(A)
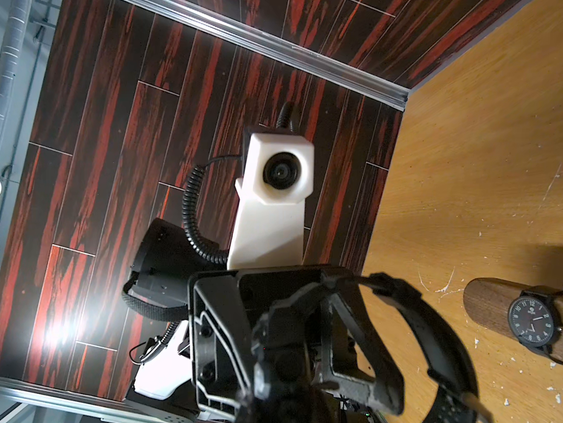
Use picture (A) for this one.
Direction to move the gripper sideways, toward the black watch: right.
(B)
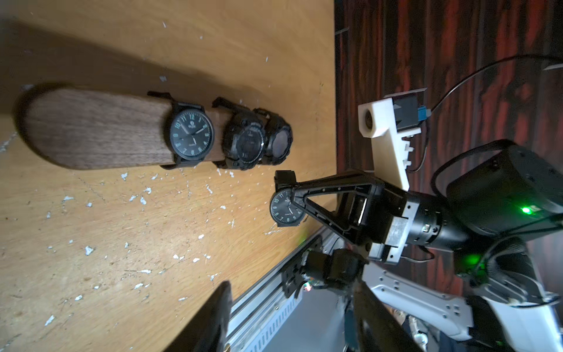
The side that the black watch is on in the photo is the left.
